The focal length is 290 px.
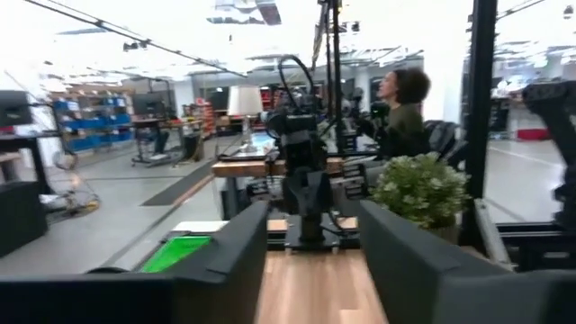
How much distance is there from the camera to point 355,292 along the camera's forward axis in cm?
52.6

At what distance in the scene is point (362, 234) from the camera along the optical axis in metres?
0.097

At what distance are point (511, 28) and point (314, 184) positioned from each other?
16.922ft

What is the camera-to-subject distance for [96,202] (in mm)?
3479

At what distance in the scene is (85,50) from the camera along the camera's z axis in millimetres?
4631

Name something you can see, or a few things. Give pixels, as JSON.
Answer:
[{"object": "person", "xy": [405, 112]}]

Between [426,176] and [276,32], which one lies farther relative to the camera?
[276,32]

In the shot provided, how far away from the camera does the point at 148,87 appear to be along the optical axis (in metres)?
4.912

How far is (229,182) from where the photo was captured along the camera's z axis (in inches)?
74.52

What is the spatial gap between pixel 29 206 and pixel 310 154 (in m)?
3.291

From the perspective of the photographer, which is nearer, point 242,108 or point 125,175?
point 242,108

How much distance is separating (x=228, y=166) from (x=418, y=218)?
4.412ft

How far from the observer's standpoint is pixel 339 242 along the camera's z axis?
2.191 ft

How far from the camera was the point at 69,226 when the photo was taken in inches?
116.00

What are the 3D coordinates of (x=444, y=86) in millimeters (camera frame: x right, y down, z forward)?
(1860, -933, 3489)

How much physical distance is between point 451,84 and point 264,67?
9.284ft

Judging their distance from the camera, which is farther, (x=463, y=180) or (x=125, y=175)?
(x=125, y=175)

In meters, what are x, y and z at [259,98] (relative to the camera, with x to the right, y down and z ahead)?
(-0.220, -0.478, 2.123)
